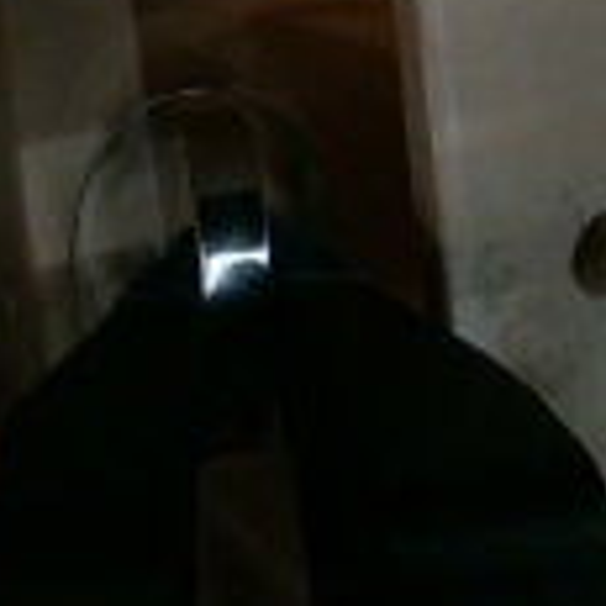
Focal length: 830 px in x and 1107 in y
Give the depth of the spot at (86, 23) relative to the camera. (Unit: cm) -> ~18.7 centimeters.
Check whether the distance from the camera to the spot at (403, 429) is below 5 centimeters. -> No.
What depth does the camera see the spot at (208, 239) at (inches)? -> ~4.9 inches.
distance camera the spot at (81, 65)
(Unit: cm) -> ~18.8 centimeters.
